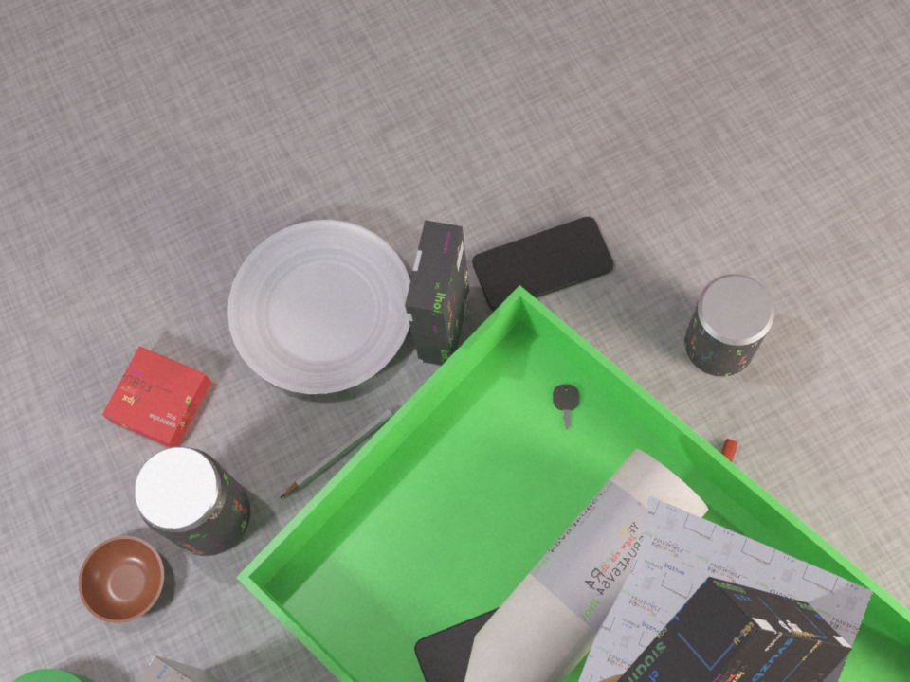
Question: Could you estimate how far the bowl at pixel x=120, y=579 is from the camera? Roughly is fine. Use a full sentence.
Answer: From where the picture was taken, the bowl at pixel x=120, y=579 is about 1.2 metres away.

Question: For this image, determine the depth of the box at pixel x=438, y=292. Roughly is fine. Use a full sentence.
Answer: The image puts the box at pixel x=438, y=292 at a depth of 1.1 metres.

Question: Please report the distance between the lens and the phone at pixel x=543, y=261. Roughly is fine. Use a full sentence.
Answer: From where the picture was taken, the phone at pixel x=543, y=261 is about 1.3 metres away.

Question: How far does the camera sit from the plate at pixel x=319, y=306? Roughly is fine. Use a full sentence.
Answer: The plate at pixel x=319, y=306 is at a depth of 1.3 metres.

